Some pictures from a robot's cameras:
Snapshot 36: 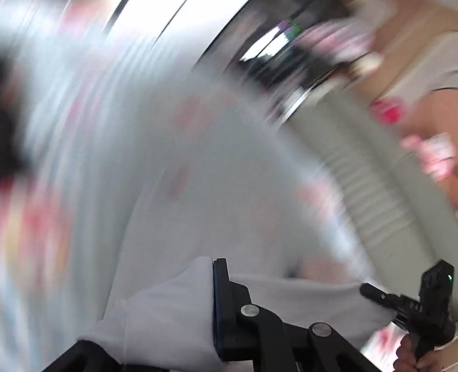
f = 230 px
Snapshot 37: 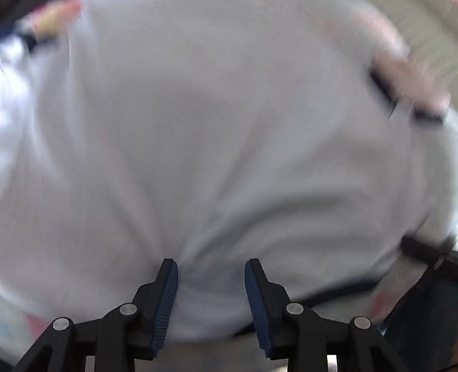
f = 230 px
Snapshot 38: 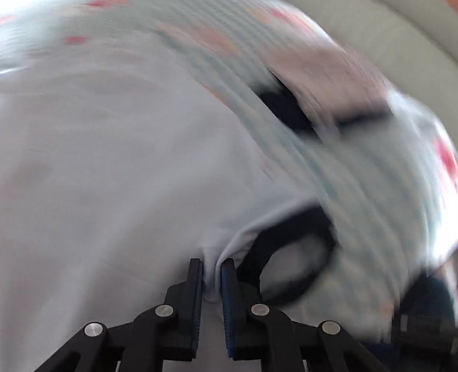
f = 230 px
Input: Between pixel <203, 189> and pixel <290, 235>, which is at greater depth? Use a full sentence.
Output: Of pixel <203, 189> and pixel <290, 235>, the more distant from the viewpoint is pixel <203, 189>.
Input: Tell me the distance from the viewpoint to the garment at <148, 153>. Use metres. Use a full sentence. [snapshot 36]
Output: The z-distance from the camera to the garment at <148, 153> is 0.491 m.
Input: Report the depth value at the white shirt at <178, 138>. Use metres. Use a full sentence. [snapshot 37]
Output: The camera depth at the white shirt at <178, 138> is 0.152 m.
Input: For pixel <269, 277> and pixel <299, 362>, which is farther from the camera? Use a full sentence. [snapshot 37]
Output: Comparing pixel <299, 362> and pixel <269, 277>, the more distant object is pixel <269, 277>.
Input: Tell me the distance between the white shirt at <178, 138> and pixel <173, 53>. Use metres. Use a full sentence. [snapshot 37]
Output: A string stretched from the white shirt at <178, 138> to pixel <173, 53> would measure 0.097 m.
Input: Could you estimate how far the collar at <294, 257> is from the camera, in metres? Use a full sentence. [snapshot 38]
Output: The collar at <294, 257> has a depth from the camera of 0.152 m.
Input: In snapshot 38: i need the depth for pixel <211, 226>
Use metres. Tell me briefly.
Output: The photo places pixel <211, 226> at a depth of 0.152 m.
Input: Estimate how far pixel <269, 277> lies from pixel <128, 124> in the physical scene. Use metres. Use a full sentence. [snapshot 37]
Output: Measured point to point, pixel <128, 124> and pixel <269, 277> are 0.138 m apart.
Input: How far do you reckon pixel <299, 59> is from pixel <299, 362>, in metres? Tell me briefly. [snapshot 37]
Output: As the crow flies, pixel <299, 59> to pixel <299, 362> is 0.322 m.
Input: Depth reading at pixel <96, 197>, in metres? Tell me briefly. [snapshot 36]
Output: Looking through the camera, pixel <96, 197> is about 0.326 m away.
